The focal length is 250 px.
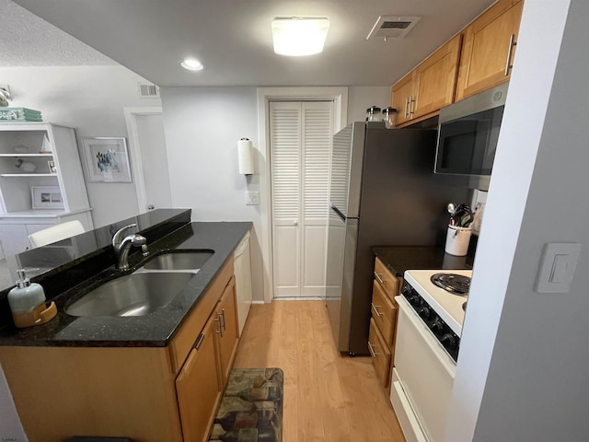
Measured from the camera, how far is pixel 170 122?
2348 millimetres

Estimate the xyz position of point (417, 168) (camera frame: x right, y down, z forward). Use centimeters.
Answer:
(82, -35, 166)

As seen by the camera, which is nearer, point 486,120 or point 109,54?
point 486,120

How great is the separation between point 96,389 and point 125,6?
1.62 m

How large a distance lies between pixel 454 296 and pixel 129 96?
3759 millimetres

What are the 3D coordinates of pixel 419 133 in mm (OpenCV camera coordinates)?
(808, -563, 1605)

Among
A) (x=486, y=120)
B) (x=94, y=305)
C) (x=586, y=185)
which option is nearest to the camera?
(x=586, y=185)

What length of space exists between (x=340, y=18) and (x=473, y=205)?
1.47 metres

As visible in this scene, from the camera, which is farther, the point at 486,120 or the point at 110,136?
the point at 110,136

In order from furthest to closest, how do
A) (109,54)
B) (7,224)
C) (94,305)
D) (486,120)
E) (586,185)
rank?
(7,224), (109,54), (94,305), (486,120), (586,185)

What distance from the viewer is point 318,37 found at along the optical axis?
1.32 m

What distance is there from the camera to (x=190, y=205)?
2551mm

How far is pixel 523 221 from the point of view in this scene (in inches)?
22.0

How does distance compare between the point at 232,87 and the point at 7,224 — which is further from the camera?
the point at 7,224

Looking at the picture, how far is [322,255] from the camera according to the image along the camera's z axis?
2773mm

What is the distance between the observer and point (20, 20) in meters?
2.01

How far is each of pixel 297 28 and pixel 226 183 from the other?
1.52 meters

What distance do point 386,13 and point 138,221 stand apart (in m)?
2.19

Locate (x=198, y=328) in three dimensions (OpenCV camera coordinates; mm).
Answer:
(-459, 511, 1182)

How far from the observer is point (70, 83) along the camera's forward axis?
2.98 metres

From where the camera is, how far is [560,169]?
0.53 m

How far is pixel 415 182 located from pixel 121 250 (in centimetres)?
189

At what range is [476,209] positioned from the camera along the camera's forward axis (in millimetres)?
1685
